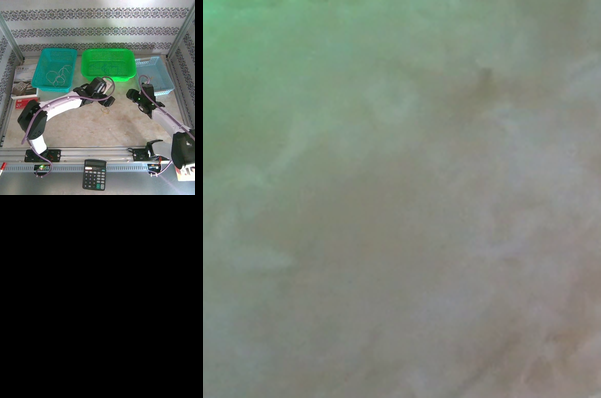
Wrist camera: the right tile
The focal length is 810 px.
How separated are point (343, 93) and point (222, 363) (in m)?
0.089

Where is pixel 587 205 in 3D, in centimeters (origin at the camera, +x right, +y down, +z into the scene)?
(5.6, 0.2, 24.1)

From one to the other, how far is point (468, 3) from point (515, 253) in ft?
0.281

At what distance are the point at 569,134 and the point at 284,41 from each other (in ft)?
0.308

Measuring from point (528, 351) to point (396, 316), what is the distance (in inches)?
1.52

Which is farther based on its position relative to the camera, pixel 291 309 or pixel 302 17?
pixel 302 17

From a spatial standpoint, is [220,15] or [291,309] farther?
[220,15]

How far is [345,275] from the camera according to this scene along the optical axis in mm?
234

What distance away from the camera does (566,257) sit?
235 mm

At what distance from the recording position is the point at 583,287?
23.1 cm

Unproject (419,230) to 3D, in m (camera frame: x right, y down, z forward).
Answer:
(0.005, 0.010, 0.239)

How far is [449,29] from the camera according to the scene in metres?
0.263

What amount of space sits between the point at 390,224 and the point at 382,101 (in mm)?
40

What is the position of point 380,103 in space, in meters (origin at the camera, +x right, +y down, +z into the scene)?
(-0.006, -0.029, 0.254)

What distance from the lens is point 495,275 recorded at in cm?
23.3

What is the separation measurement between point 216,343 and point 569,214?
0.356 ft

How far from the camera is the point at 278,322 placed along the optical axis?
230 mm

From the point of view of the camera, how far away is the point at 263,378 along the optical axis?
22.4 centimetres

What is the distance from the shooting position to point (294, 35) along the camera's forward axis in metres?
0.263

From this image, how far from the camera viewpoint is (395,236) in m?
0.238
